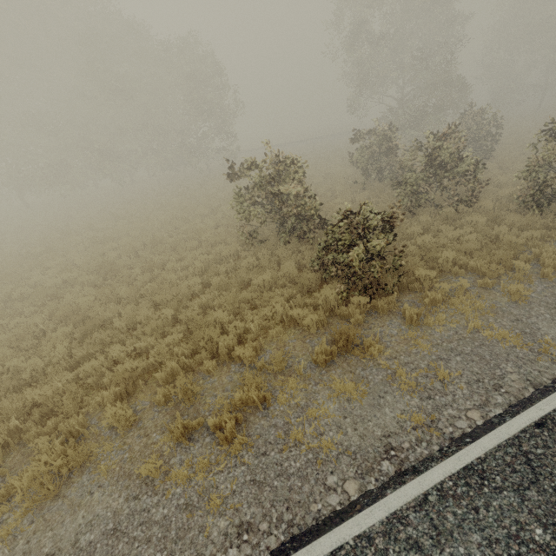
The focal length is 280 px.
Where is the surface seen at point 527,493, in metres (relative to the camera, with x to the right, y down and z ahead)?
(3.08, 2.66, 3.43)

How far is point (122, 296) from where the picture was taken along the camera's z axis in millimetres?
9656

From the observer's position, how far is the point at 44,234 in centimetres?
1838

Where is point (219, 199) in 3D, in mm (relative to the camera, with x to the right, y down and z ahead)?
(-4123, -5528, 19547)

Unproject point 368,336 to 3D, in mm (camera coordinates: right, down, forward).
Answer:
(2087, 1348, 6391)

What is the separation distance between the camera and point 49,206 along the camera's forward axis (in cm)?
2653

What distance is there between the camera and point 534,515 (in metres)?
3.24

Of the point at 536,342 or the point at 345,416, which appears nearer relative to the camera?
the point at 345,416

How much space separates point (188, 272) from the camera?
1023cm

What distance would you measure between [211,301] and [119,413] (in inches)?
165

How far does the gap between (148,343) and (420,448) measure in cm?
633

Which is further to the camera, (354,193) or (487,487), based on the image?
(354,193)

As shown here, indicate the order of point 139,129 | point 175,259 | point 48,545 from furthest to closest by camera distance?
point 139,129 > point 175,259 > point 48,545

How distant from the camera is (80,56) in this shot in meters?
22.5

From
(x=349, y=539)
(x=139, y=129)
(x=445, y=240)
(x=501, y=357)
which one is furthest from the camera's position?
(x=139, y=129)

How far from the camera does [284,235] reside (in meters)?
10.0

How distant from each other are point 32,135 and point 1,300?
67.7ft

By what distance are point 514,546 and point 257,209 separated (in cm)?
935

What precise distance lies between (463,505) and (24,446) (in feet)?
24.2

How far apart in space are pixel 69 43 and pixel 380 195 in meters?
30.1

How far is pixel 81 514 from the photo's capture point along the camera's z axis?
4113 mm

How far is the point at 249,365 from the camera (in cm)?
620

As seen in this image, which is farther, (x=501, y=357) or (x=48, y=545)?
(x=501, y=357)
